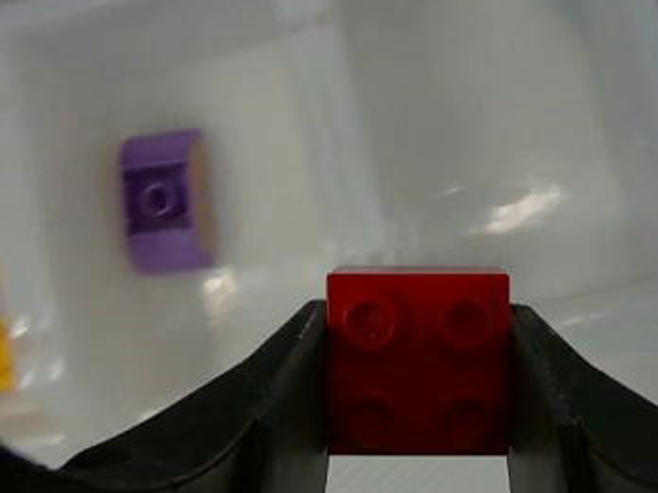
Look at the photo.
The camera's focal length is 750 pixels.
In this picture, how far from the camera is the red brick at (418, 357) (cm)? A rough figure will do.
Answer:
Looks like 13 centimeters.
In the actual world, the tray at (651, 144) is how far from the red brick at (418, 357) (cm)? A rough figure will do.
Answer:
About 17 centimeters apart.
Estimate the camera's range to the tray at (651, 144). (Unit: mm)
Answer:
Its depth is about 255 millimeters.
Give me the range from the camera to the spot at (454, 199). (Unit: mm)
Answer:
The camera is 329 millimeters from the spot at (454, 199).
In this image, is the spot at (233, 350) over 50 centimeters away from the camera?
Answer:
nope
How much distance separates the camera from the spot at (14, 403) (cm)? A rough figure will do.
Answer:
It's about 36 centimeters away.
